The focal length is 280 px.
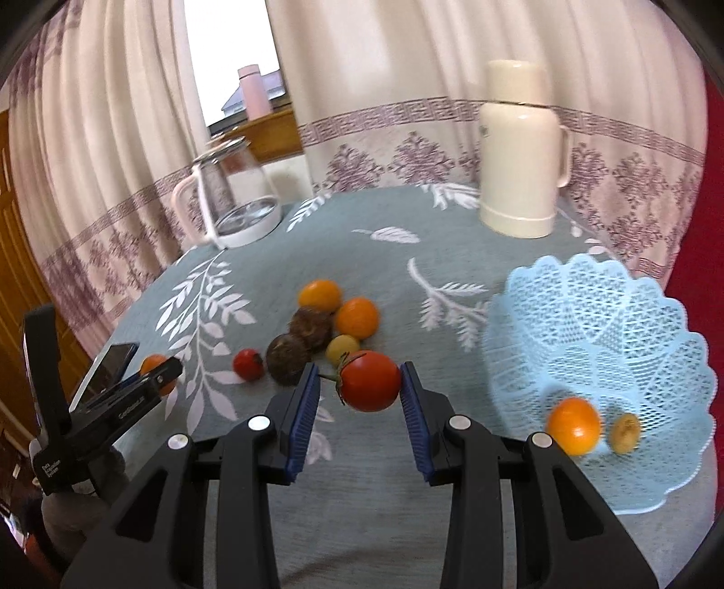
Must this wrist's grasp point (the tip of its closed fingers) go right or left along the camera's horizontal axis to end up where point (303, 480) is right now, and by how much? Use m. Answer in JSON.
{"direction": "left", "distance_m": 0.039}

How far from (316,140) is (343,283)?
0.370 meters

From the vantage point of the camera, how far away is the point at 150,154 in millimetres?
533

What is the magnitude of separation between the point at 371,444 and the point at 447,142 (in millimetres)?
546

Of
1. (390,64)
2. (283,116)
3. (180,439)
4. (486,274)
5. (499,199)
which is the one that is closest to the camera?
(180,439)

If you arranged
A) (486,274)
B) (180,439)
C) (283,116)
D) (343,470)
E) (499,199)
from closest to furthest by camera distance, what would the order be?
1. (180,439)
2. (343,470)
3. (486,274)
4. (499,199)
5. (283,116)

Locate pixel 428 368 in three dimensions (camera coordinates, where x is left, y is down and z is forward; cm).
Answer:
(-5.5, 5.5, 21.2)

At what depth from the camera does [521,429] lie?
13.4 centimetres

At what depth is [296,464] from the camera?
0.225 feet

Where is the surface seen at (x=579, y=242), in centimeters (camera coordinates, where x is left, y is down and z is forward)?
(-30.3, -7.7, 29.0)

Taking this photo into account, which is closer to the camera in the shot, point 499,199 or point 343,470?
point 343,470

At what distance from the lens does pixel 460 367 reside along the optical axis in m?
0.205

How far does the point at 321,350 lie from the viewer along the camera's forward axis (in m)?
0.249

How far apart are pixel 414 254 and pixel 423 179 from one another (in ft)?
1.036

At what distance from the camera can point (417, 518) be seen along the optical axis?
0.126 meters

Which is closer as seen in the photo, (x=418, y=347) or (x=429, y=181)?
(x=418, y=347)

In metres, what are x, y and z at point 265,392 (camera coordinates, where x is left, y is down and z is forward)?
(0.083, 0.082, 0.224)

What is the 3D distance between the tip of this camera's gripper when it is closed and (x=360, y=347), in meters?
0.115

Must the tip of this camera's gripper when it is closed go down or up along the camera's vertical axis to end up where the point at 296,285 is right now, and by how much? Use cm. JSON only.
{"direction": "up", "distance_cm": 5.3}

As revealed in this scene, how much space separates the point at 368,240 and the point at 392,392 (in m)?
0.297

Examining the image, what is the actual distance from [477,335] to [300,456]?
7.59 inches

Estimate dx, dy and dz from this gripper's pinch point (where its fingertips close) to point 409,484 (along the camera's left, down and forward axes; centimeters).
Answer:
(-3.0, 8.0, 1.6)

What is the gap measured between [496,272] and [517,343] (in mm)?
121

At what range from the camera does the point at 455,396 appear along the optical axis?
0.614ft

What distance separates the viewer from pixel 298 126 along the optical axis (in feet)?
1.605

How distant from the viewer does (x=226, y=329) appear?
0.297 meters
